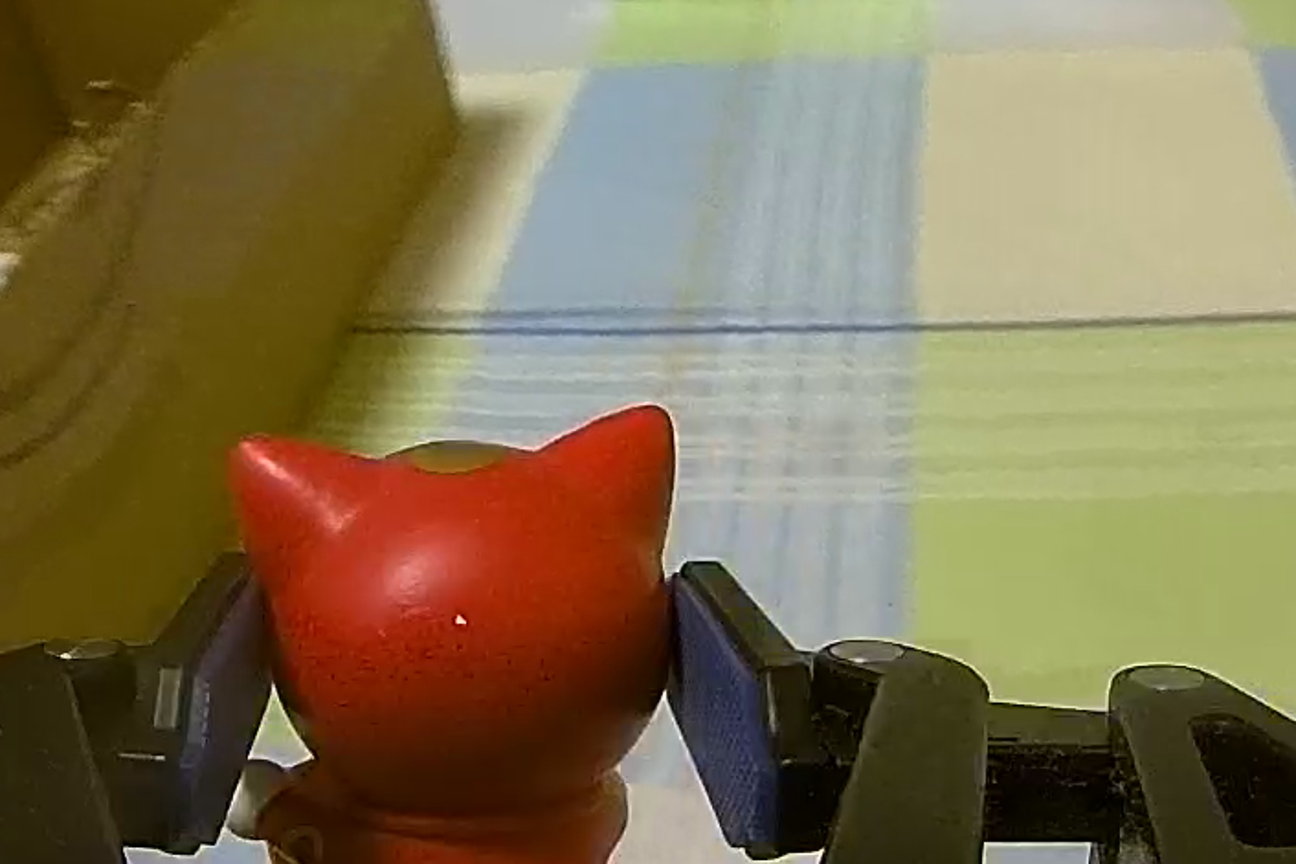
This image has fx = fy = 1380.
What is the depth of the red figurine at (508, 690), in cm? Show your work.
True size ~ 3.6 cm
Edges: (284, 695), (662, 687)
Apparent size = sqrt((662 - 284)**2 + (695 - 687)**2) = 378 px
Depth = focal length * true size / apparent size = 1380 * 3.6 / 378 = 13.1 cm
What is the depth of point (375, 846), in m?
0.126
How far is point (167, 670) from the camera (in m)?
0.105
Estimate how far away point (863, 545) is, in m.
0.362
